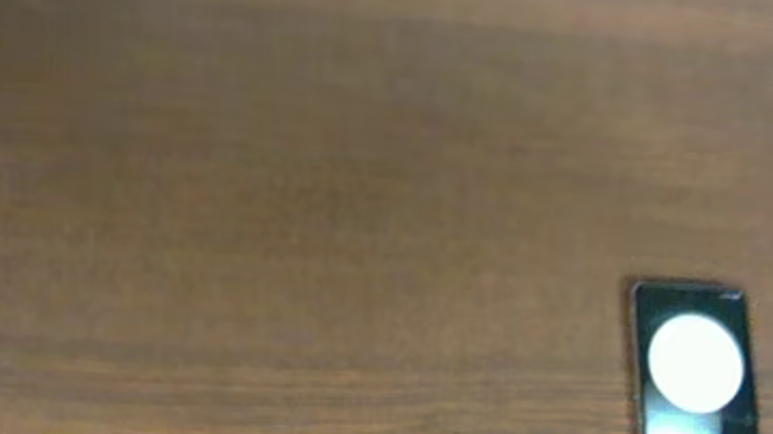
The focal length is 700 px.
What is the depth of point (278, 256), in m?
0.42
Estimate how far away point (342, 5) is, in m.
0.48
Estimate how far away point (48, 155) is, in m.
0.43
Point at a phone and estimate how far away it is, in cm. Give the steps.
Location: (696, 389)
Edge pixels: (640, 431), (756, 423)
Apparent size = √((756 - 640)² + (431 - 423)²) = 116 px
Physical size ≈ 7.1 cm
Distance from the camera = focal length × physical size / apparent size = 700 × 7.1 / 116 = 42.8 cm
